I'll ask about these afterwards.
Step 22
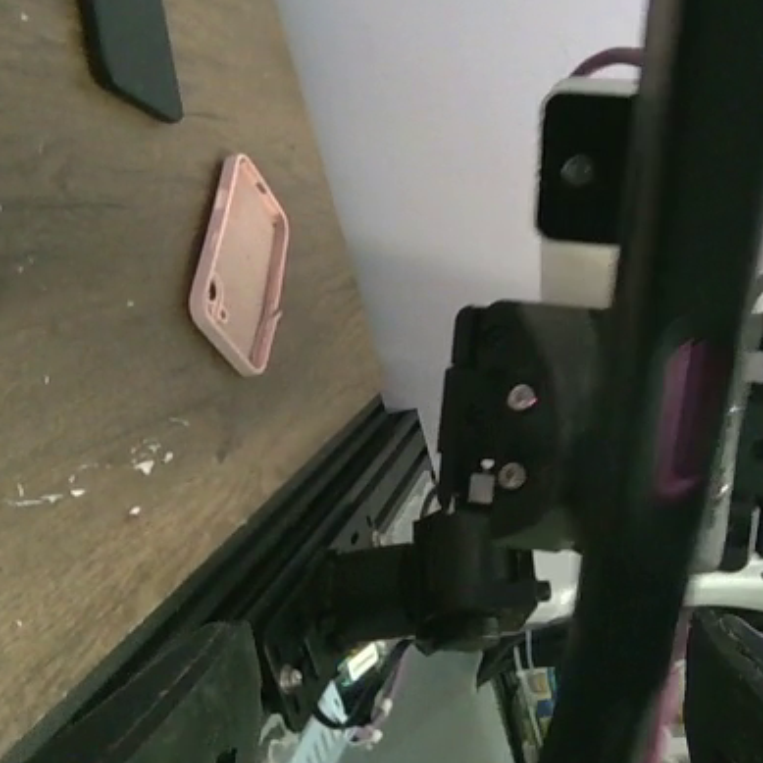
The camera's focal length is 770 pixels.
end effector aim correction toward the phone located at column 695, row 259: right by 2.2 cm; up by 5.1 cm
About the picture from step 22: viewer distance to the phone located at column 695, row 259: 7.6 cm
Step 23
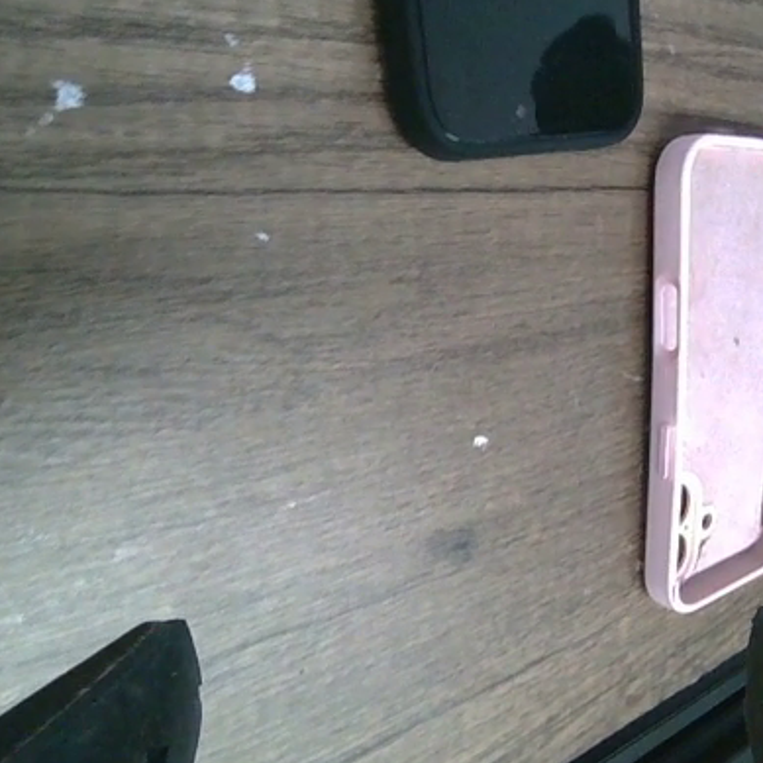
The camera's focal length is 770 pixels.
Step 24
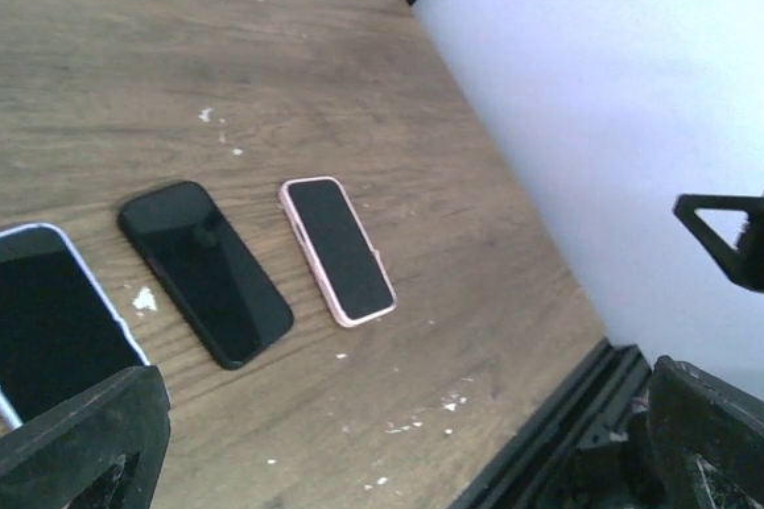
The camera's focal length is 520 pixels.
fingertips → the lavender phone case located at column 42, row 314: 31.2 cm
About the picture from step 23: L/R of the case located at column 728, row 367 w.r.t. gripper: right
